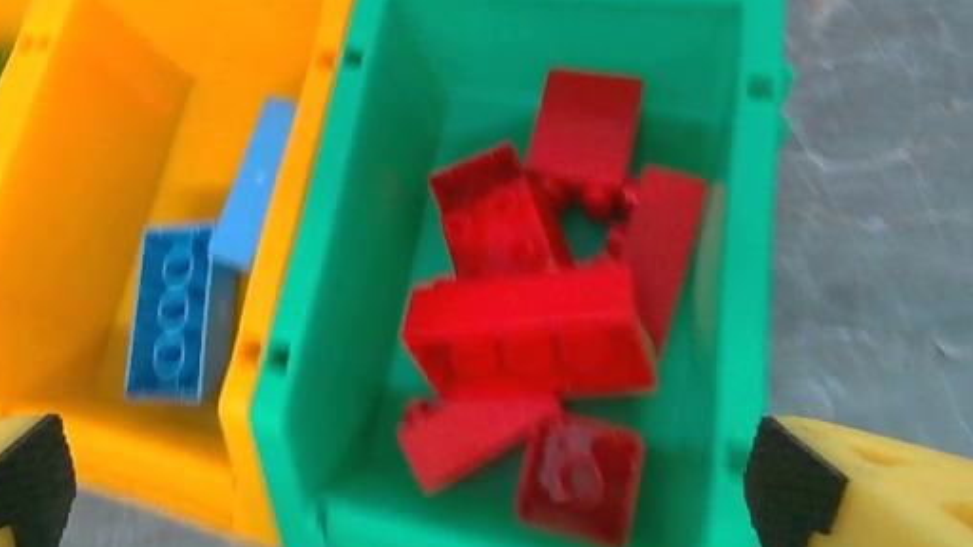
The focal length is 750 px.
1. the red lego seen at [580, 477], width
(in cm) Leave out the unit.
3.3
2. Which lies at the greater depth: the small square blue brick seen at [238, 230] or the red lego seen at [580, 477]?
small square blue brick
